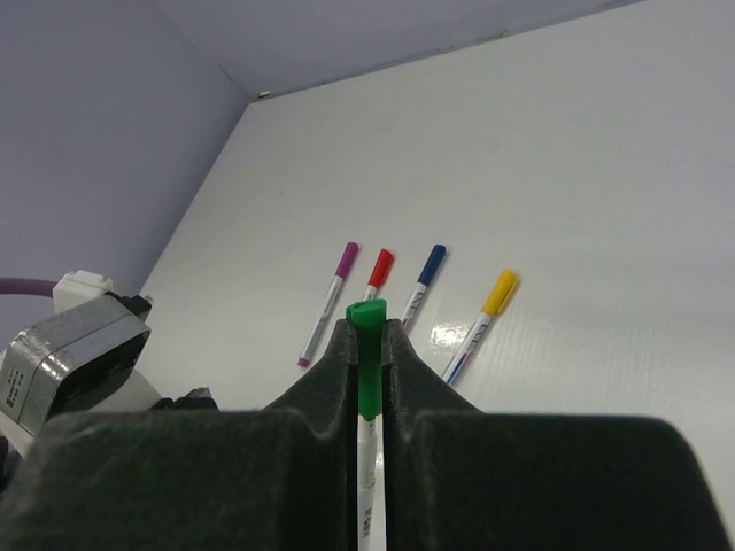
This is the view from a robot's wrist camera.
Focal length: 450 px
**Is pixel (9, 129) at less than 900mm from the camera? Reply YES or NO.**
YES.

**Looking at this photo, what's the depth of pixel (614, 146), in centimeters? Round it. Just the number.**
38

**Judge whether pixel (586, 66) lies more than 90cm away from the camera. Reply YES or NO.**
NO.

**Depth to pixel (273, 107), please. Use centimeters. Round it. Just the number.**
78

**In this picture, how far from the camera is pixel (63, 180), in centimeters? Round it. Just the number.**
65

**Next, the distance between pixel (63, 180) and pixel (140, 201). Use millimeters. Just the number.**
112

